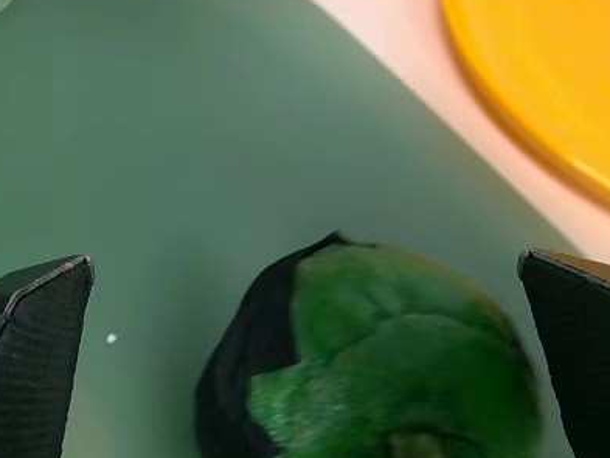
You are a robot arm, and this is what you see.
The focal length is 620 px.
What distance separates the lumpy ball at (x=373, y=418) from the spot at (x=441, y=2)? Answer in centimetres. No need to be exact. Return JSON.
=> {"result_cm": 18}
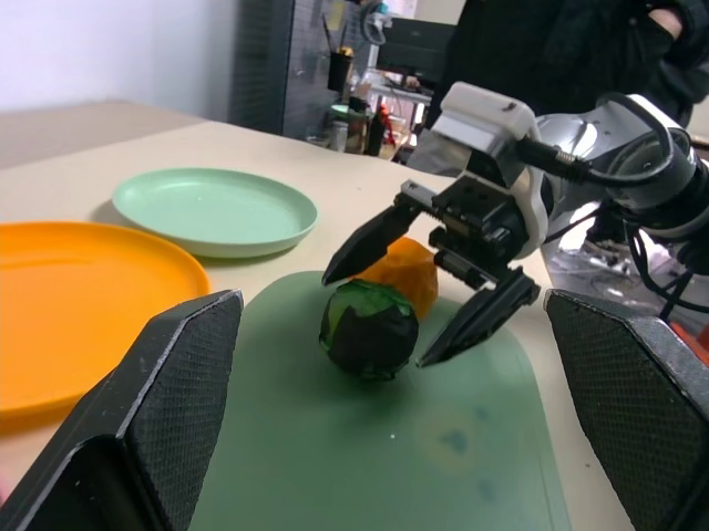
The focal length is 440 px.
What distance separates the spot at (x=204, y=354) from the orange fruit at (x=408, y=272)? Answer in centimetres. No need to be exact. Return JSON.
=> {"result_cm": 22}
